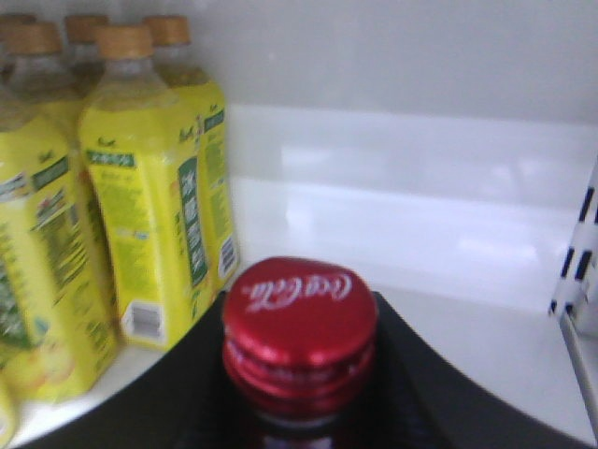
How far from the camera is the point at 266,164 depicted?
0.379 m

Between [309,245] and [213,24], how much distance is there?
7.57 inches

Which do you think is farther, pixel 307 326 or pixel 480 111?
pixel 480 111

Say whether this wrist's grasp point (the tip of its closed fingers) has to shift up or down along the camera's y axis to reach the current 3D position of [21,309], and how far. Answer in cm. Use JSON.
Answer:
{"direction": "down", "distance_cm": 2.3}

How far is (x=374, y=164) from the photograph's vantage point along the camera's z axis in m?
0.353

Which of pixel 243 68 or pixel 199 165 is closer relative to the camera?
pixel 199 165

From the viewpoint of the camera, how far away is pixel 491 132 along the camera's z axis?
0.320 m

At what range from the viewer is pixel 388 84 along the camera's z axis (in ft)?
1.070

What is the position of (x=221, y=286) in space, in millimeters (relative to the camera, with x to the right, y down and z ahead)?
(-61, 63, 373)

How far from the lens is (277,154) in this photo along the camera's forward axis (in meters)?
0.373

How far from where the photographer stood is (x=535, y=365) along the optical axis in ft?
1.115

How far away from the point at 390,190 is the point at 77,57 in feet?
0.796

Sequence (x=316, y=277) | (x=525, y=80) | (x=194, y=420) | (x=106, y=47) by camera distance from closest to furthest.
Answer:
(x=194, y=420)
(x=316, y=277)
(x=106, y=47)
(x=525, y=80)

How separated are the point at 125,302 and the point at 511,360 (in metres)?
0.281

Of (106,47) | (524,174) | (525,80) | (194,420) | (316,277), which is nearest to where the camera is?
(194,420)

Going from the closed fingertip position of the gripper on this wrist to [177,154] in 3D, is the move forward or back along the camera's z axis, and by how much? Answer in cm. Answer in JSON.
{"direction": "forward", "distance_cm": 15.7}

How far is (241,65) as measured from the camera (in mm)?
350

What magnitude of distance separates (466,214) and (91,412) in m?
0.323

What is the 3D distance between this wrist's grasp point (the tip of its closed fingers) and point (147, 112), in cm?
18.4

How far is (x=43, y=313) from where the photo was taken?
0.256 m

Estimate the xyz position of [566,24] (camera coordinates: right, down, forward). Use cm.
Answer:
(16.4, -11.2, 28.1)

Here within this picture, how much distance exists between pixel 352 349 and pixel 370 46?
0.920 ft

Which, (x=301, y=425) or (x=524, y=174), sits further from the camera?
(x=524, y=174)

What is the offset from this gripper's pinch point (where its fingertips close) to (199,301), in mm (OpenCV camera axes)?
(-70, 36, 209)

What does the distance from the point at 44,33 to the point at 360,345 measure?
0.913 ft

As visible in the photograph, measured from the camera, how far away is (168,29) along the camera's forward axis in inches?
12.29

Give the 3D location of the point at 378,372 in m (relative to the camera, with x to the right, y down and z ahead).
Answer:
(0.014, 0.029, 0.082)
